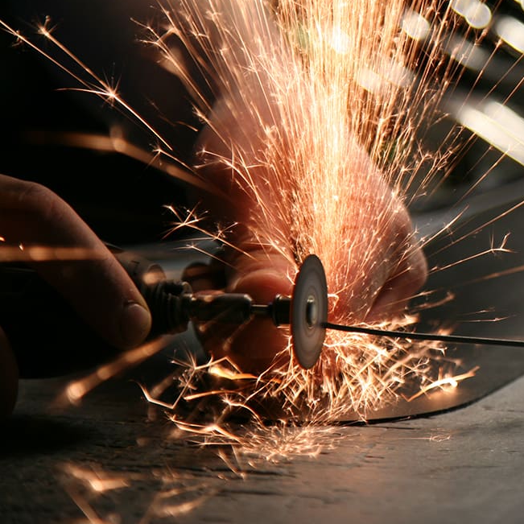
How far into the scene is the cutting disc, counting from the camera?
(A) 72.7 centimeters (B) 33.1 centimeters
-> B
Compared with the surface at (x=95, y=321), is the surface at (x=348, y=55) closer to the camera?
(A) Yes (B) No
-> B
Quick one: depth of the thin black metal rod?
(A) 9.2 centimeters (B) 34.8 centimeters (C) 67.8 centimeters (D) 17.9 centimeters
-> B
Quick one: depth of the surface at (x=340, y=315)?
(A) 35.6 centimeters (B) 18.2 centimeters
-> A
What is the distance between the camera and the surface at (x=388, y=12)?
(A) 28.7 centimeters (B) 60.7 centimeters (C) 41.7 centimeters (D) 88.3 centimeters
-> C
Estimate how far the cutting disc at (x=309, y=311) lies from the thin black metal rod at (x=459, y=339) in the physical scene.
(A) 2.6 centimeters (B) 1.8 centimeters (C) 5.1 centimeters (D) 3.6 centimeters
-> D
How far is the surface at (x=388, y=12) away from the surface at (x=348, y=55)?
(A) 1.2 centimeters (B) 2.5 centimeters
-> B
